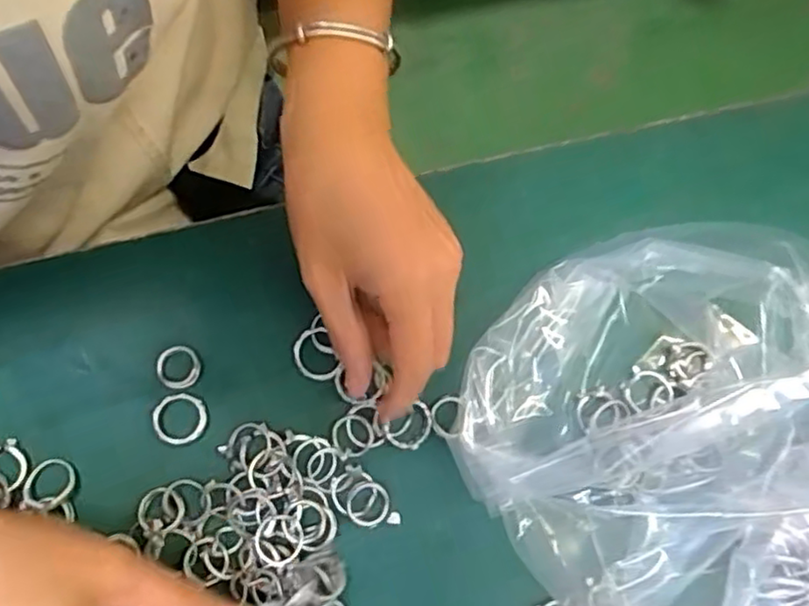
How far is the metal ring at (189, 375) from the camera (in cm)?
31.2
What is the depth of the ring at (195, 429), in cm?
30.7
